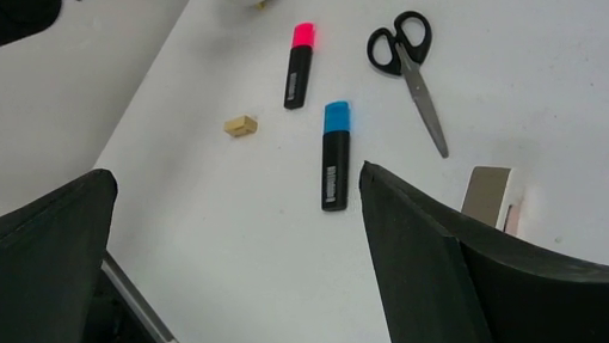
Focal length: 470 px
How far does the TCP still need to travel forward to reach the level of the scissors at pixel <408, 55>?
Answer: Around 0.238 m forward.
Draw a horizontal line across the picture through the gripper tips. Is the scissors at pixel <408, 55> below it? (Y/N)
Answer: N.
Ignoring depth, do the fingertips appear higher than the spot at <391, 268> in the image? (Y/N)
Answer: Y.
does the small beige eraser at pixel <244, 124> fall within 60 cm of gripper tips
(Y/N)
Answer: Y
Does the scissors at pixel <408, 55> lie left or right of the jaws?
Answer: Easy: right.
